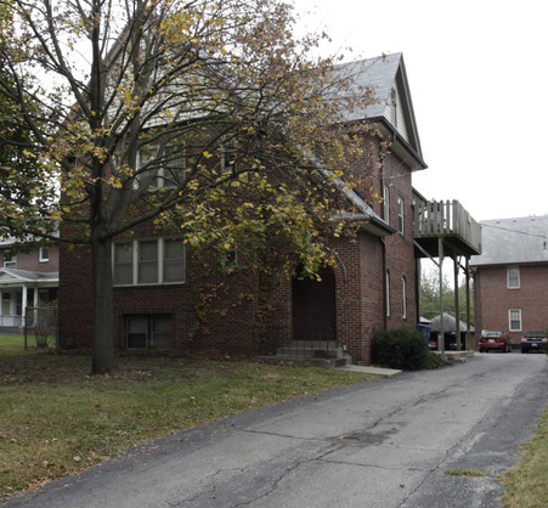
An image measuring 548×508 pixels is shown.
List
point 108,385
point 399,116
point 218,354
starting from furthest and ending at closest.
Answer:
point 399,116, point 218,354, point 108,385

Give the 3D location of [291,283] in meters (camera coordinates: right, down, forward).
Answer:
(0.51, 0.90, 20.58)

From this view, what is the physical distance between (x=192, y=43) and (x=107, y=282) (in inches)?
215

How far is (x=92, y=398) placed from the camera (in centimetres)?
1108

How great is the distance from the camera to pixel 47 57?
14.3 metres

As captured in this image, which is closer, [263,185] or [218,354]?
[263,185]

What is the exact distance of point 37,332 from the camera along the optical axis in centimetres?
2539

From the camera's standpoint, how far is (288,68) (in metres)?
12.4

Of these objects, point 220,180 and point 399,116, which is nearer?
point 220,180

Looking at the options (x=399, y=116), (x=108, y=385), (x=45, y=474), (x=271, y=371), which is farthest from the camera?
(x=399, y=116)

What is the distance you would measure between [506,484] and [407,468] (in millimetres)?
1114

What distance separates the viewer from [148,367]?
53.5 feet

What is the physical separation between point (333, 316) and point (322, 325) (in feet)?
1.58

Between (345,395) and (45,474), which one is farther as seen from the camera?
(345,395)

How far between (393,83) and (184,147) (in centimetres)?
1207

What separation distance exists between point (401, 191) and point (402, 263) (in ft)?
9.09

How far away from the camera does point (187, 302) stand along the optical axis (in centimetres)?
2117

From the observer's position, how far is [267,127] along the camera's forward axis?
12887mm

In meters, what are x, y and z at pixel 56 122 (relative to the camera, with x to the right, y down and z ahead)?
(-4.24, -2.57, 12.74)

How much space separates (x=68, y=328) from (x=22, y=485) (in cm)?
1677

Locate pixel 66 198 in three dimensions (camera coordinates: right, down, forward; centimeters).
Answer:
(-537, -143, 1699)

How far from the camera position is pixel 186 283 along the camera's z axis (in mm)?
21252

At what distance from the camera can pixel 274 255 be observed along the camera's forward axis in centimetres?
1895
